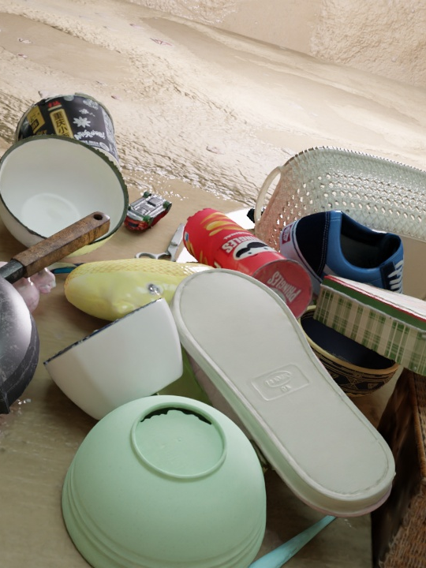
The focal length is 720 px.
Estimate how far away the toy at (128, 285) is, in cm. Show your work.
Opposite edges: (65, 280), (211, 267)
True size across the line of sight ≈ 15.0 cm
Size in the image = √((211 - 65)² + (280 - 267)²) = 147 px
Depth = focal length · true size / size in the image = 720 · 15.0 / 147 = 73.5 cm
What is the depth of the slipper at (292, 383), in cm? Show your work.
Opposite edges: (192, 274), (364, 513)
True size across the line of sight ≈ 24.7 cm
Size in the image = √((364 - 192)² + (513 - 274)²) = 294 px
Depth = focal length · true size / size in the image = 720 · 24.7 / 294 = 60.5 cm
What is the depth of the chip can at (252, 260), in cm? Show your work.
Opposite edges: (184, 224), (312, 295)
True size across the line of sight ≈ 16.5 cm
Size in the image = √((312 - 184)² + (295 - 224)²) = 146 px
Depth = focal length · true size / size in the image = 720 · 16.5 / 146 = 81.4 cm
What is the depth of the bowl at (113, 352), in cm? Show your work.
Opposite edges: (61, 391), (177, 329)
True size across the line of sight ≈ 11.0 cm
Size in the image = √((177 - 61)² + (391 - 329)²) = 132 px
Depth = focal length · true size / size in the image = 720 · 11.0 / 132 = 60.0 cm
